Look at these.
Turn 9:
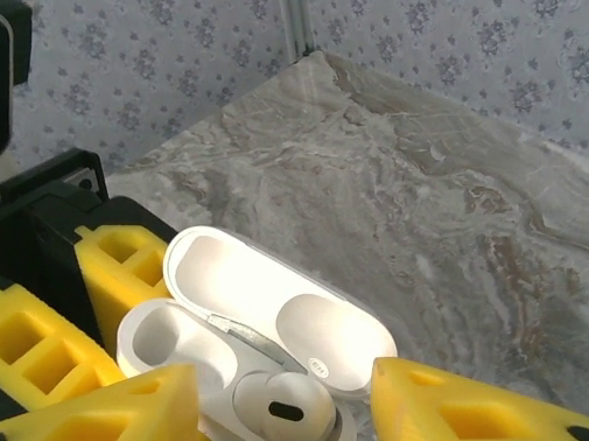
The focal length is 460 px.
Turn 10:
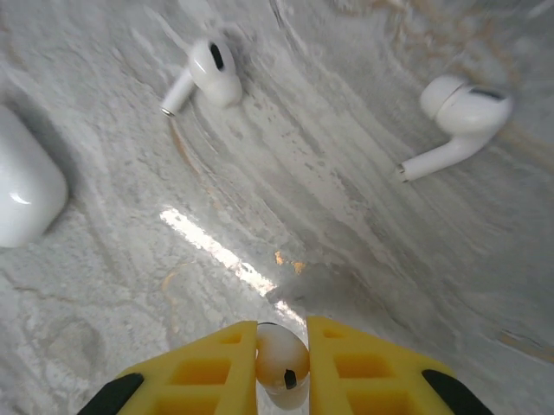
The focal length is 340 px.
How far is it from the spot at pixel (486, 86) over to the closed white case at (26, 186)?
roughly 0.166 meters

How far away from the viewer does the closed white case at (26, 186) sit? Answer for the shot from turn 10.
roughly 0.132 meters

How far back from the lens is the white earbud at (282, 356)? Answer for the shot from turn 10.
roughly 0.084 meters

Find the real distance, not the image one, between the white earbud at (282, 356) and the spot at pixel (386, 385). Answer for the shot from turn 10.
roughly 0.032 meters

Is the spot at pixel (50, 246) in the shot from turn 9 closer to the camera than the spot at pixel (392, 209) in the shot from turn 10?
nope

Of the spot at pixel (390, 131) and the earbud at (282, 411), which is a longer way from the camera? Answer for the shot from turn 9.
the spot at pixel (390, 131)

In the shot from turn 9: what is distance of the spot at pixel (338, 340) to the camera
roughly 0.105 meters

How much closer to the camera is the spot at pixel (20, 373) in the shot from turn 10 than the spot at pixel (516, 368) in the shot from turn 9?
0.234 meters

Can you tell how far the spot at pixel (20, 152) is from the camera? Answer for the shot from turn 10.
roughly 0.134 meters

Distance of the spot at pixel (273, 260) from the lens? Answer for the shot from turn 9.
roughly 0.106 meters

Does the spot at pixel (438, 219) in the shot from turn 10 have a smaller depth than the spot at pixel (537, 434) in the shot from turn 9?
nope

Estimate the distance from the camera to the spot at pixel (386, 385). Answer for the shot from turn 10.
roughly 0.059 meters

